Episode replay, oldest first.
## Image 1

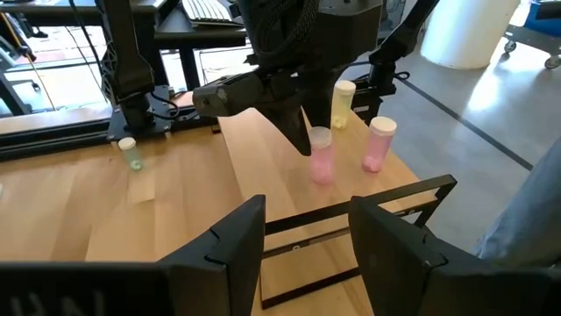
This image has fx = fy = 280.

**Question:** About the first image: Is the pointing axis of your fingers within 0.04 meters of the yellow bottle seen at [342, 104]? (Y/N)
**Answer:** N

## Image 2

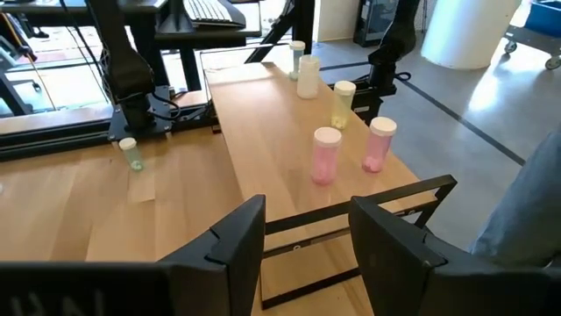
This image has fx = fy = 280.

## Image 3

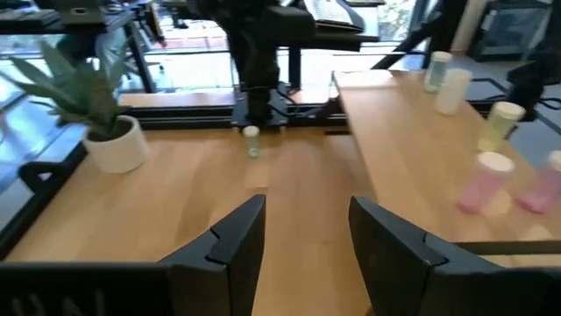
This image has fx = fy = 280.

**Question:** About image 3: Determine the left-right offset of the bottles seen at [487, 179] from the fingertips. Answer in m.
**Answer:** right by 0.172 meters

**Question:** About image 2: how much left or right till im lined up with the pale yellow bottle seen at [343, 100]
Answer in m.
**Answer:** right by 0.066 meters

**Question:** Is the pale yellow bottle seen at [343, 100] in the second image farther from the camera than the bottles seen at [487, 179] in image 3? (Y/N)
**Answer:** Y

